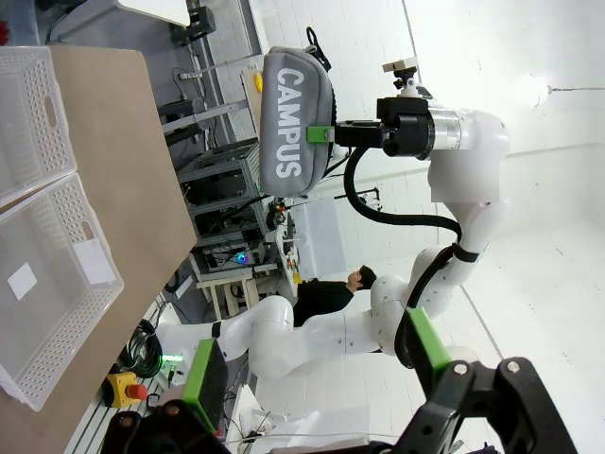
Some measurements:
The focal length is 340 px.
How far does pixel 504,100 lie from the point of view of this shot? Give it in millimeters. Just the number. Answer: 2802
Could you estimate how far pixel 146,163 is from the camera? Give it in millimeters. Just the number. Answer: 785
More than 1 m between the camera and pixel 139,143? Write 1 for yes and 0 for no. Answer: 0
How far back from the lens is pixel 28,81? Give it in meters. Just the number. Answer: 0.385
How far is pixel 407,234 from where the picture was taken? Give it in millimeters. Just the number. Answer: 3544
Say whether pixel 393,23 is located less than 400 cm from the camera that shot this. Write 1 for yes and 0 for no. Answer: 1
